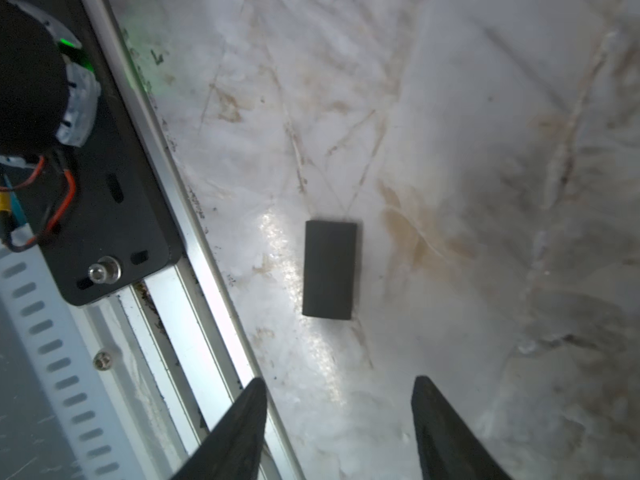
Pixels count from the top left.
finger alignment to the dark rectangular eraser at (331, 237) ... 1 cm left, then 3 cm up
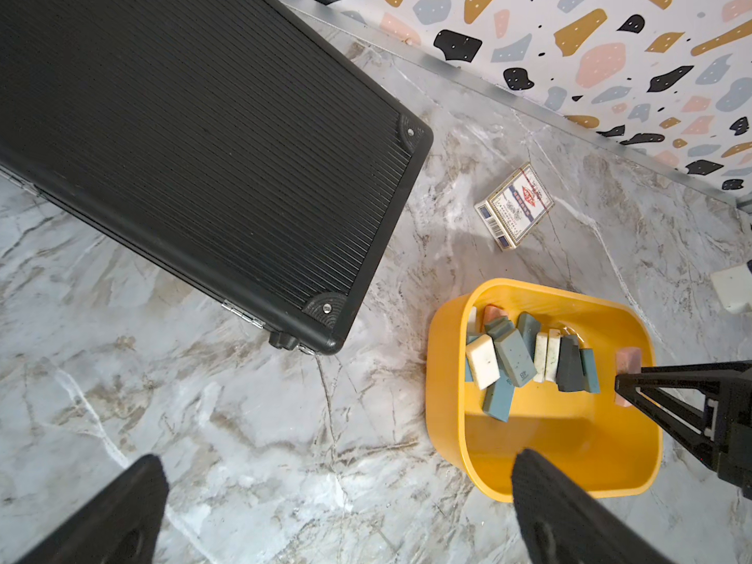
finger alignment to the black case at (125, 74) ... 14 cm left, then 9 cm up
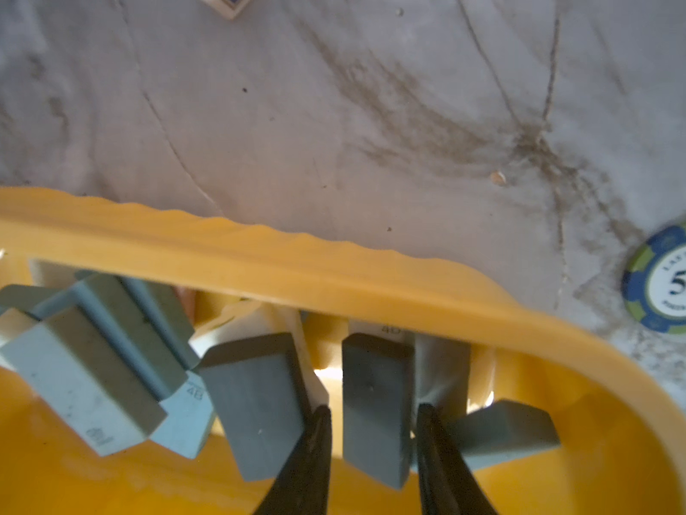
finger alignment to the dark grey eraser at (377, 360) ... 0 cm left, then 2 cm up
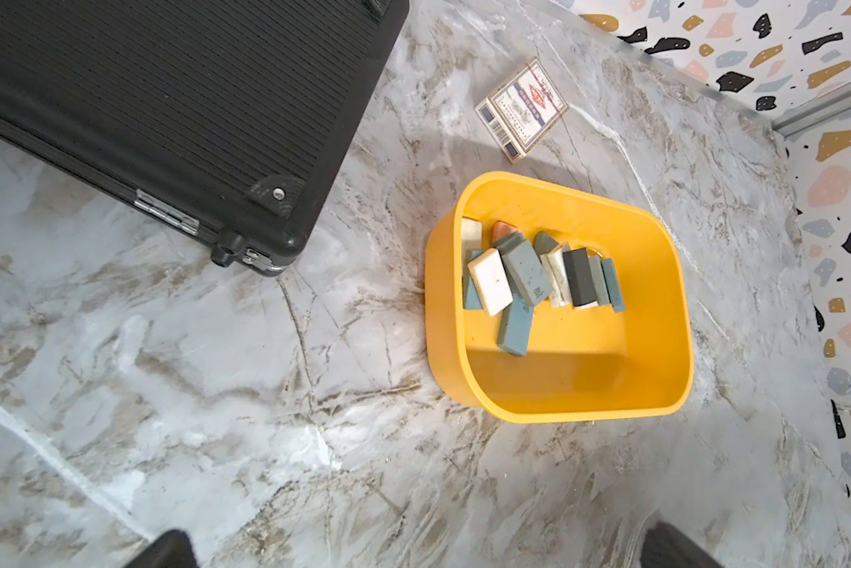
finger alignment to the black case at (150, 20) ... 14 cm left, then 10 cm up
